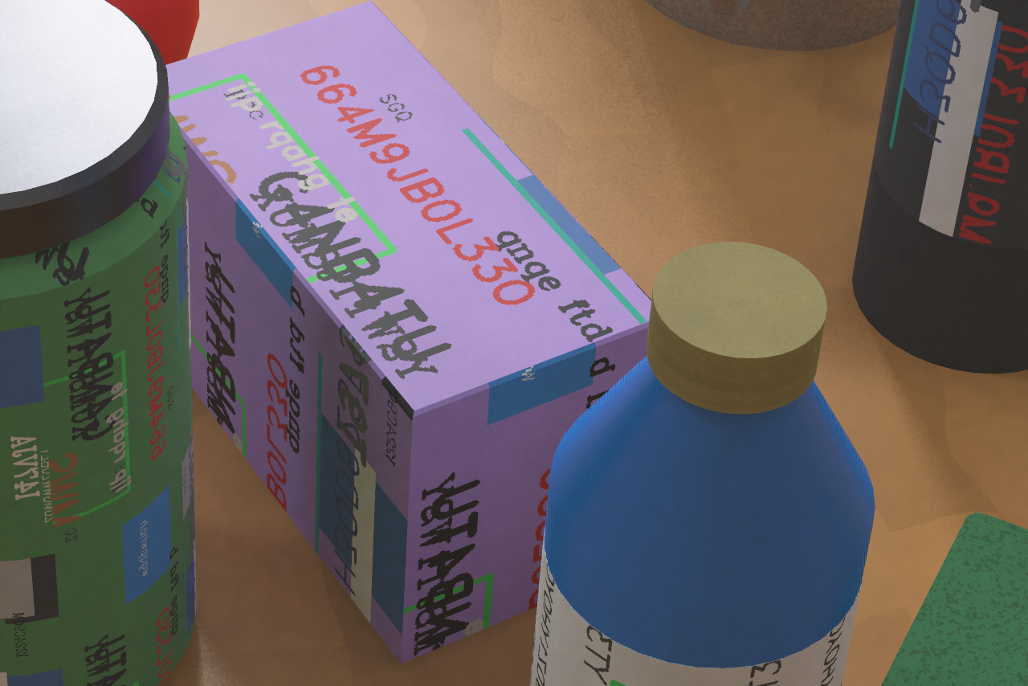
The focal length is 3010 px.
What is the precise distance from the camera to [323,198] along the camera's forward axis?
2.129ft

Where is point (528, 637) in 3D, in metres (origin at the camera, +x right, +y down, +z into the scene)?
(0.003, 0.065, 0.661)

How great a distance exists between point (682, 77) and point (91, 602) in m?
0.28

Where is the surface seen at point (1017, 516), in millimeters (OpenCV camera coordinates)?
(116, 40, 697)

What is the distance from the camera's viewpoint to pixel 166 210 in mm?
559

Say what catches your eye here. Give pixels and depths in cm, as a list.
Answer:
- box [390,316]: 62.2 cm

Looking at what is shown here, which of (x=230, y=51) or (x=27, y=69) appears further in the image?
(x=230, y=51)

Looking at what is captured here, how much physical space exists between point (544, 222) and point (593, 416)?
112mm

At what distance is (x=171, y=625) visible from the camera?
2.068ft

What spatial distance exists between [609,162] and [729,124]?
37mm

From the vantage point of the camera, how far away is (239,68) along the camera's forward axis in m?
0.68

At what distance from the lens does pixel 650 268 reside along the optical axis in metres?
0.75

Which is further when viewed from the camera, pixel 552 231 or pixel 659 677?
pixel 552 231

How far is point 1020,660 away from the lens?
61.6 cm

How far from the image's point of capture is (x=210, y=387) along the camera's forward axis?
70.0 centimetres

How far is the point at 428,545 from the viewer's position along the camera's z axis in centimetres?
63.1

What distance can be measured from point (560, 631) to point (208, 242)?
6.26 inches

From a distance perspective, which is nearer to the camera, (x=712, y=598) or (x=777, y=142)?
(x=712, y=598)
